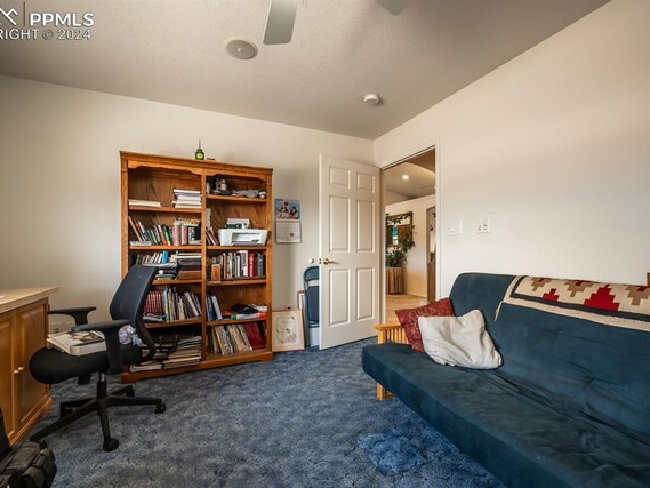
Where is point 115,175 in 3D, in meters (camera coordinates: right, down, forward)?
(-1.88, -0.62, 2.53)

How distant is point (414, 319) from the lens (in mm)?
1982

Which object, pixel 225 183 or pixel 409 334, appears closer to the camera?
pixel 409 334

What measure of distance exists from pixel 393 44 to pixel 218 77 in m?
1.37

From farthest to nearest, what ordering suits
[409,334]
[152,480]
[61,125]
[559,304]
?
1. [61,125]
2. [409,334]
3. [559,304]
4. [152,480]

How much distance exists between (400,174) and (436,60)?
152 inches

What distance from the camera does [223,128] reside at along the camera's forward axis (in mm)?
2959

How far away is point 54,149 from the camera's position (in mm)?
2360

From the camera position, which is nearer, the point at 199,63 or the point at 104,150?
the point at 199,63

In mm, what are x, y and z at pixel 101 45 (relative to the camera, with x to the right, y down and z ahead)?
(-1518, -1346, 1905)

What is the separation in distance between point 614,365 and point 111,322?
2.39 m

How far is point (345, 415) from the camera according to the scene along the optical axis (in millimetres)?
1806

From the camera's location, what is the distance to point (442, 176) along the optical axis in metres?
2.69

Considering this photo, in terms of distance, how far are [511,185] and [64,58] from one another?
3381 mm

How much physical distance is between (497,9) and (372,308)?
9.09 ft

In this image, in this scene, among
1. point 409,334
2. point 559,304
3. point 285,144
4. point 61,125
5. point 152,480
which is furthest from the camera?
point 285,144

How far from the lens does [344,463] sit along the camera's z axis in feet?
4.59

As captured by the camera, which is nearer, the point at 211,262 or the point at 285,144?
the point at 211,262

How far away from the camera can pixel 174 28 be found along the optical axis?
1780mm

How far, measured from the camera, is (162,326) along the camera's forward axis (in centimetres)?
239

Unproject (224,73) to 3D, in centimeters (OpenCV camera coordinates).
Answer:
(-80, -135, 226)

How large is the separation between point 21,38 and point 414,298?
653 cm

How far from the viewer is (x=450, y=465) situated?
4.58 feet
